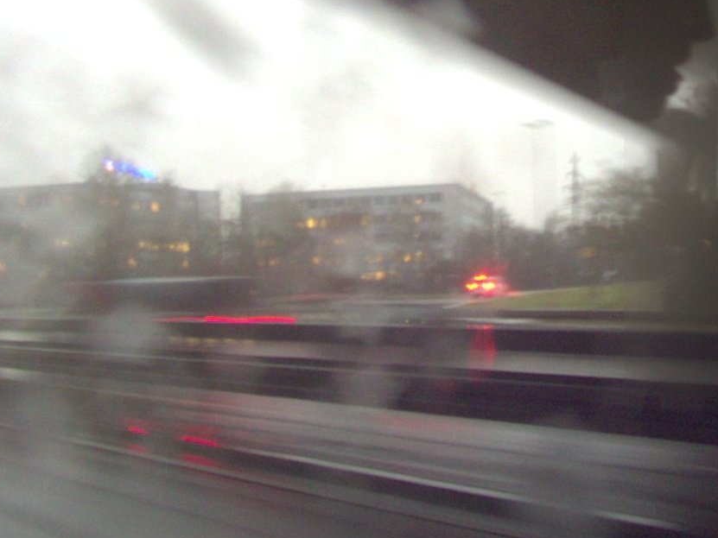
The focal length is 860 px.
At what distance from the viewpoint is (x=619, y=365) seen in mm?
6405

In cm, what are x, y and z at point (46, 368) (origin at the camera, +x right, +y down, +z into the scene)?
(-426, 133, 1207)

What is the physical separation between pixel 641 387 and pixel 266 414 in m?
6.19

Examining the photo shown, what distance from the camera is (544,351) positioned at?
21.8 ft

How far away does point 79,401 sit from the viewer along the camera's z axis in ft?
41.9

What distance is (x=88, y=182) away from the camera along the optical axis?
79416 mm

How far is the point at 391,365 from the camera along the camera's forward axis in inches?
337

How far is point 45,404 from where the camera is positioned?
1243cm

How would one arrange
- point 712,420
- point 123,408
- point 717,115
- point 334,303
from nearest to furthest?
point 712,420 < point 123,408 < point 334,303 < point 717,115

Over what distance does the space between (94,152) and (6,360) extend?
70.2 m

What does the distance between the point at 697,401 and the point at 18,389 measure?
1212 centimetres

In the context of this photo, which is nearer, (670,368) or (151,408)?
(670,368)

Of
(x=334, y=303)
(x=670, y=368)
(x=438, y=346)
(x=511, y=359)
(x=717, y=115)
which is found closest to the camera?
(x=670, y=368)

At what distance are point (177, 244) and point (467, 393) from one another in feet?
239

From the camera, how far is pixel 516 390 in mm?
6605

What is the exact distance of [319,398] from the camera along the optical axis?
8.12m

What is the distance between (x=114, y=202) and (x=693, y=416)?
6989 centimetres

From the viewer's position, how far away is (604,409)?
20.1ft

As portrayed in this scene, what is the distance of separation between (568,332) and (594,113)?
16.5m

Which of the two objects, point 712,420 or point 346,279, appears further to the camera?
point 346,279

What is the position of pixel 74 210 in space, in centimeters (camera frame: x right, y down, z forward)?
(-2412, -484, 7539)

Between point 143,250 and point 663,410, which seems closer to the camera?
point 663,410

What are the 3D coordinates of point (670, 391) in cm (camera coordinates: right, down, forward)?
(239, 92, 648)
